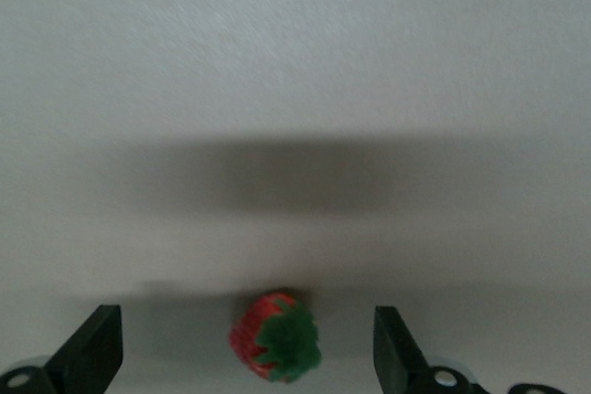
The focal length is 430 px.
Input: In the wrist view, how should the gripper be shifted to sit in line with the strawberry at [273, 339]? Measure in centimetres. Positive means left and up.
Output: [-1.0, -0.6]
